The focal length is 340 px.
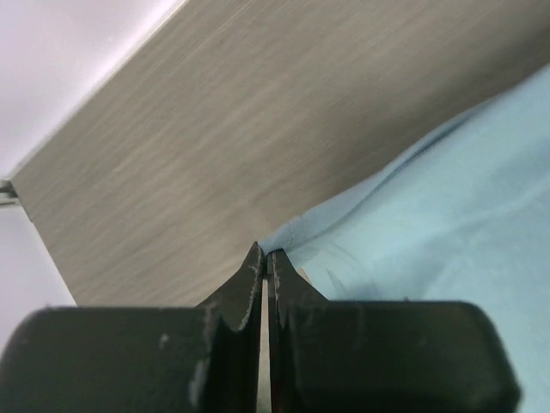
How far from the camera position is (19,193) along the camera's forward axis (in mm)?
424

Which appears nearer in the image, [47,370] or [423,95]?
[47,370]

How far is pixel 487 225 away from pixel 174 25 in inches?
12.32

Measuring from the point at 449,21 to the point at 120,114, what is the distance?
0.309 m

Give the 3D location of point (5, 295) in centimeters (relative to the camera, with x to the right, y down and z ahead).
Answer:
(-33.3, 10.7, 41.1)

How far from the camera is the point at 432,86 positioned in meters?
0.248

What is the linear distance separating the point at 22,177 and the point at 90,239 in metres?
0.127

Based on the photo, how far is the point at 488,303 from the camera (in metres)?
0.238

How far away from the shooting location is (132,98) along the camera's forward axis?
342 mm

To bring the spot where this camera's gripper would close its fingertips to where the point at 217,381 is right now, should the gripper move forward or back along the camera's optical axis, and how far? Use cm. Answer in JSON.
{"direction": "back", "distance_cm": 11.1}

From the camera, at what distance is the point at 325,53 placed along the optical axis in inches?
10.67

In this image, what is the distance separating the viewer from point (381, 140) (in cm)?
26.6

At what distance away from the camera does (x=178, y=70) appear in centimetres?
31.9

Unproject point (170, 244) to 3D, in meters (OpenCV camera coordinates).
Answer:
(-0.110, 0.038, 0.354)

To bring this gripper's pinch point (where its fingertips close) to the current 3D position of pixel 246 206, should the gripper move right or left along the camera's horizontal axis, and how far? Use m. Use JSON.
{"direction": "left", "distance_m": 0.024}

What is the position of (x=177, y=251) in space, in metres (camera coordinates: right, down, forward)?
(-0.103, 0.045, 0.352)

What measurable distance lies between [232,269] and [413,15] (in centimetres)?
26.3

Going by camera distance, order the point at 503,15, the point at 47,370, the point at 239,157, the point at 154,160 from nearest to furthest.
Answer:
the point at 47,370
the point at 503,15
the point at 239,157
the point at 154,160

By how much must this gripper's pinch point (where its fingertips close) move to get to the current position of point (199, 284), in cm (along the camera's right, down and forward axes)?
(-7.5, 6.0, 19.9)

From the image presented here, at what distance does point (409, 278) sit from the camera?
0.242m

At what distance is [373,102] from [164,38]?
0.677 feet

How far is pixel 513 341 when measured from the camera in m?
0.239

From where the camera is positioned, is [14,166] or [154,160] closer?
[154,160]

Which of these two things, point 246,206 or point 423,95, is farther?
point 246,206

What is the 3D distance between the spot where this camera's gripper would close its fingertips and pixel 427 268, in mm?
146

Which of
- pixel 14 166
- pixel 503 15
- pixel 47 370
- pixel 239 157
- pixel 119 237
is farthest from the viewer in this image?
pixel 14 166

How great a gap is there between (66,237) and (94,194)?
76 mm
